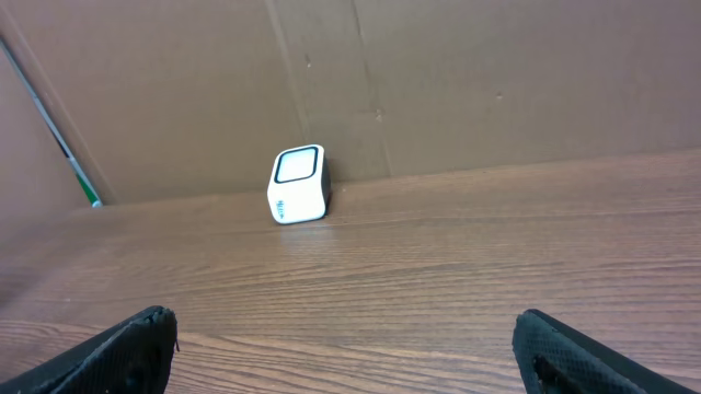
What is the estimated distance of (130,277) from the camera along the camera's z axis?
54.8 centimetres

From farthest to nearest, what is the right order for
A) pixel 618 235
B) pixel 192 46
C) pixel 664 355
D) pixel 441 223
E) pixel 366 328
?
pixel 192 46
pixel 441 223
pixel 618 235
pixel 366 328
pixel 664 355

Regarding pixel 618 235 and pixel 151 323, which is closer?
pixel 151 323

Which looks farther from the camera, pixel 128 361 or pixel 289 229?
pixel 289 229

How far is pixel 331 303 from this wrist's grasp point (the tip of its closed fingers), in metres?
0.304

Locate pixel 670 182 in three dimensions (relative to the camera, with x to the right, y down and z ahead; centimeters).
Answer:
(40.9, -1.7, 44.5)

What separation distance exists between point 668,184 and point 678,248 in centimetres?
14.2

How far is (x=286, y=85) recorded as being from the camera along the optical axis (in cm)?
64.4

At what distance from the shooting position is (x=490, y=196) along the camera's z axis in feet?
1.700

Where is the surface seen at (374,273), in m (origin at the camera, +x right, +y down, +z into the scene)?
(0.032, 0.092, 0.420)

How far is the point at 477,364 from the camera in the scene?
0.282m

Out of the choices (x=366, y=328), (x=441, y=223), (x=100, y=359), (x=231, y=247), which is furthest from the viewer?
(x=231, y=247)

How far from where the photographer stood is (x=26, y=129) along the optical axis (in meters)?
0.905

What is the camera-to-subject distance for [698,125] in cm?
49.0

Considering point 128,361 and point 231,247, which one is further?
point 231,247

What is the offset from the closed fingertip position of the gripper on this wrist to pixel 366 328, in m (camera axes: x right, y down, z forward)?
(0.019, 0.094, 0.248)

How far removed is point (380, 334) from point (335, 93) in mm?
427

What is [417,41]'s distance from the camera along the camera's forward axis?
0.543m

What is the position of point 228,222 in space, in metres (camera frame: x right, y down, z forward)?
(-0.218, 0.050, 0.649)

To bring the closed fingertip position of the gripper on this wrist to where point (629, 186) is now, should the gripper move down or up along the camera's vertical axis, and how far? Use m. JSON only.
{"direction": "up", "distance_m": 0.047}

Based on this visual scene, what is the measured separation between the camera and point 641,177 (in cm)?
47.0

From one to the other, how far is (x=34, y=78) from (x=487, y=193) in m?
1.034

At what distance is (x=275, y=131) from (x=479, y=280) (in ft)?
1.579

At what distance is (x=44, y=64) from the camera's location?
802mm

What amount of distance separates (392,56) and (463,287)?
14.89 inches

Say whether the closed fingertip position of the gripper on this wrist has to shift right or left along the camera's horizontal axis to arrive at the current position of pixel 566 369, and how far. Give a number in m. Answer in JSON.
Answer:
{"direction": "right", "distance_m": 0.046}

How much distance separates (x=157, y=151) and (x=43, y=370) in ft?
2.849
